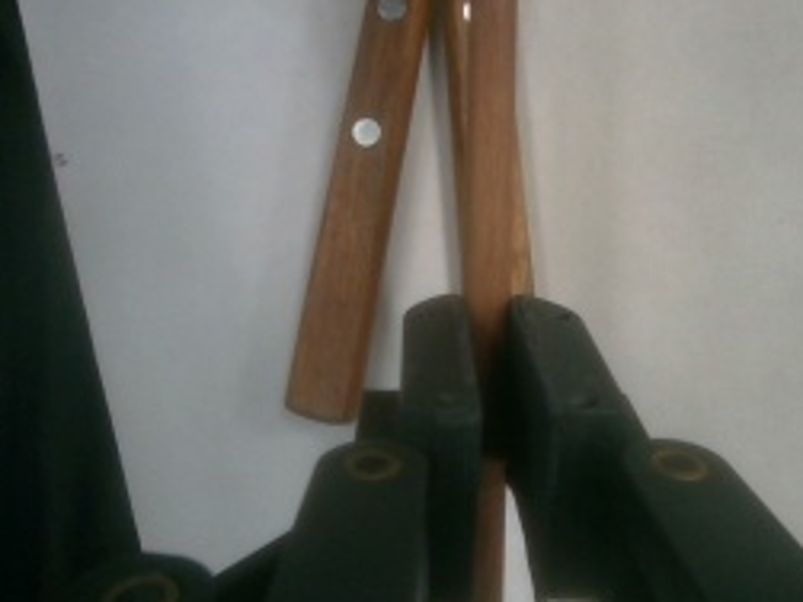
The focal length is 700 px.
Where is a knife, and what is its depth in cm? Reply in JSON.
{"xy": [337, 299], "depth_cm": 14.7}
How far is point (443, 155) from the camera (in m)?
0.158
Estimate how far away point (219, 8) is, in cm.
15.4
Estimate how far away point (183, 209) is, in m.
0.154
